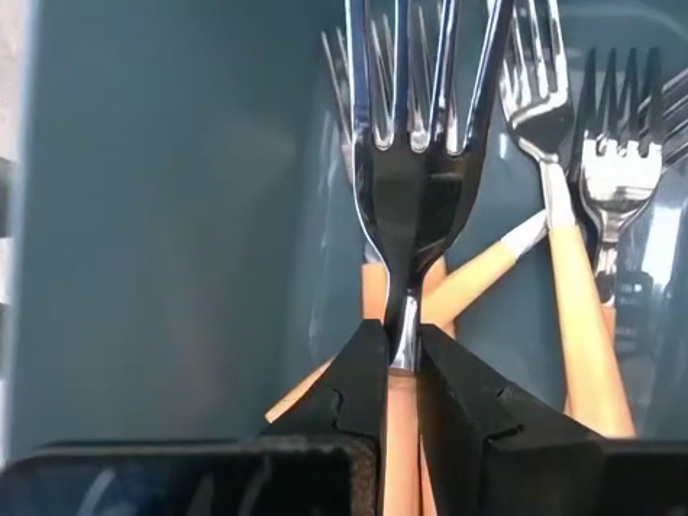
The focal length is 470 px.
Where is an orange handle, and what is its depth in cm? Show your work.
Location: (600, 408)
Edges: (563, 339), (606, 329)
Span in pixels = sqrt((606 - 563)**2 + (339 - 329)**2) = 44 px
Real span ~ 1.4 cm
Depth = focal length * real span / span in pixels = 470 * 1.4 / 44 = 15.0 cm
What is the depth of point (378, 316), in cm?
18.4
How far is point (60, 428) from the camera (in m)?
0.114
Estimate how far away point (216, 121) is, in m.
0.146
